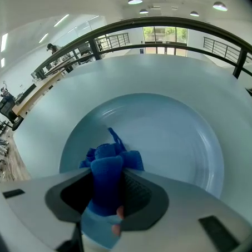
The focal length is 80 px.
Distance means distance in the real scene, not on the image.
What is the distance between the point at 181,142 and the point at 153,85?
175 mm

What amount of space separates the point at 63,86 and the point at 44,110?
188mm

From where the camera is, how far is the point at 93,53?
0.656m

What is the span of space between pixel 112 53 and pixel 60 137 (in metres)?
4.436

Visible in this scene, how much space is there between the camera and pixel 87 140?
14.3 cm

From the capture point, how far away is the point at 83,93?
26.7 centimetres

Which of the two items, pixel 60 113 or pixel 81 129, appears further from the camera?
pixel 60 113

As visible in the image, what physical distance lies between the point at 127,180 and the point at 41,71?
2074 millimetres

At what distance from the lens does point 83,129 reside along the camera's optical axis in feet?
0.479

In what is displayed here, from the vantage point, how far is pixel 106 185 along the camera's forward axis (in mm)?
81

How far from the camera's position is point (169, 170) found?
0.369 feet

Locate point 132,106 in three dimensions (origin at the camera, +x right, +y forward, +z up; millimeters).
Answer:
(14, 170, 40)

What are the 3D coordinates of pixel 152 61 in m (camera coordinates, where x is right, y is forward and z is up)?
(0.146, 0.361, 0.323)

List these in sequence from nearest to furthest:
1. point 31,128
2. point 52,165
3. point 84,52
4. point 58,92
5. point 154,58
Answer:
point 52,165 < point 31,128 < point 58,92 < point 154,58 < point 84,52

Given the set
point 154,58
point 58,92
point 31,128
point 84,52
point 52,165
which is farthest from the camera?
point 84,52

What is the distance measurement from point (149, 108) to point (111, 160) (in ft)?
0.404

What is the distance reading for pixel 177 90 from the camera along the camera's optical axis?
211 millimetres

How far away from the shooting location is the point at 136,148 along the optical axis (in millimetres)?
136

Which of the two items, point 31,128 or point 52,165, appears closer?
point 52,165

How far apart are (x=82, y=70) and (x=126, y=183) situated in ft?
2.091

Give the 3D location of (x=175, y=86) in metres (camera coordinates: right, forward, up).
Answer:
(0.147, 0.221, 0.110)

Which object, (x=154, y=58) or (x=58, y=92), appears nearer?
(x=58, y=92)

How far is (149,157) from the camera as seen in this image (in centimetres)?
12.7
